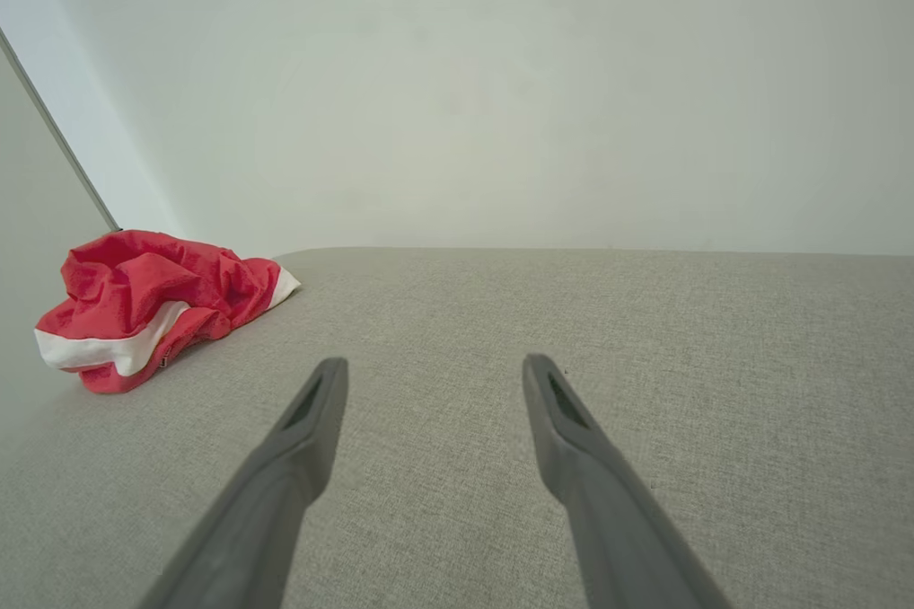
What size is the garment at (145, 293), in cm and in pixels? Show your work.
Actual size ≈ 18.5 cm
Edges: (41, 354), (225, 248)
Size in the image = √((225 - 41)² + (354 - 248)²) = 212 px
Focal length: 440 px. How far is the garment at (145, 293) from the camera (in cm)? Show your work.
Depth = focal length × actual size / size in the image = 440 × 18.5 / 212 = 38.4 cm
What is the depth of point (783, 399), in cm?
19.9
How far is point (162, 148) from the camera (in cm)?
90.9
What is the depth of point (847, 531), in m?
0.149
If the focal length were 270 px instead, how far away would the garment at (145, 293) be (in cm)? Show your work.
Depth = focal length × actual size / size in the image = 270 × 18.5 / 212 = 23.6 cm
